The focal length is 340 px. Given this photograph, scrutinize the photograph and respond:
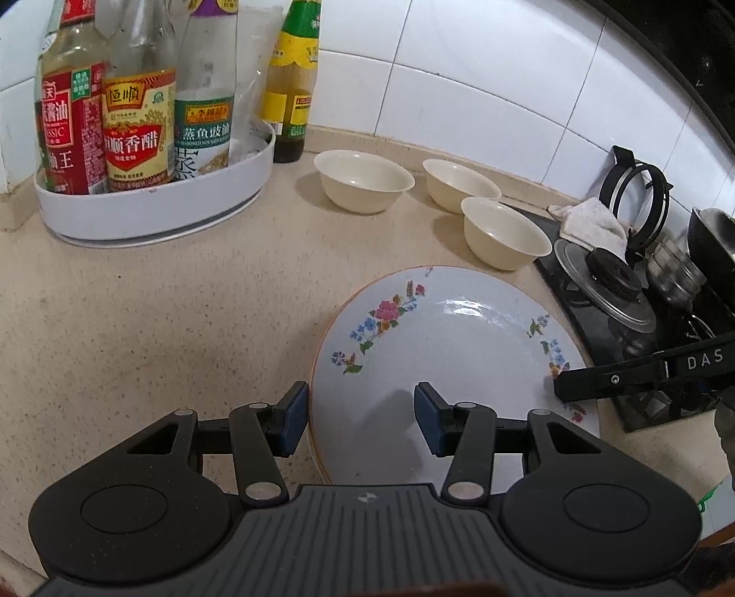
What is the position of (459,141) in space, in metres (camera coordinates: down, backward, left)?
(-0.276, -0.505, -0.157)

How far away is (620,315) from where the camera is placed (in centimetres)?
34.8

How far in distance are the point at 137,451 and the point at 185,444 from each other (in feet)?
0.05

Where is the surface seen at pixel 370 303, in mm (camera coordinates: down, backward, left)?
(-3, -184, -3)

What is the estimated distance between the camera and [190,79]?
0.21m

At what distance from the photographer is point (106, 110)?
172 millimetres

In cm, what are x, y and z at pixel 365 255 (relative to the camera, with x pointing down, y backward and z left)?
(-5.0, -32.0, -0.1)

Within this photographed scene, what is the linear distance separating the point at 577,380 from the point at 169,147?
1.127 ft

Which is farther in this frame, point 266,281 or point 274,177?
point 274,177

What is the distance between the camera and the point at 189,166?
0.27m

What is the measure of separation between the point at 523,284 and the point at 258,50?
1.273 feet

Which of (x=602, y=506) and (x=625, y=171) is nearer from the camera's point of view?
(x=602, y=506)

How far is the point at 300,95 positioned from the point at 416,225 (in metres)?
0.23

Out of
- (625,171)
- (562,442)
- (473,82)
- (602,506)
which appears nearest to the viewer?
(602,506)

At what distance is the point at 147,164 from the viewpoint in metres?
0.22

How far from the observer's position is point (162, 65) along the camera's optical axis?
17.4 cm

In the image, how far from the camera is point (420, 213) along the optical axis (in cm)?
41.4

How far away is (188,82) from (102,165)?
0.337 feet

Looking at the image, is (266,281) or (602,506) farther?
(266,281)

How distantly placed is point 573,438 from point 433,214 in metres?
0.38

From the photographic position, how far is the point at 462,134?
496mm

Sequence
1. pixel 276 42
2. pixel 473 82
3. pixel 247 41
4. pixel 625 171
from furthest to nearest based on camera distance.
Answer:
pixel 625 171 → pixel 473 82 → pixel 276 42 → pixel 247 41

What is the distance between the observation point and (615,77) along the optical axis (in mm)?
388
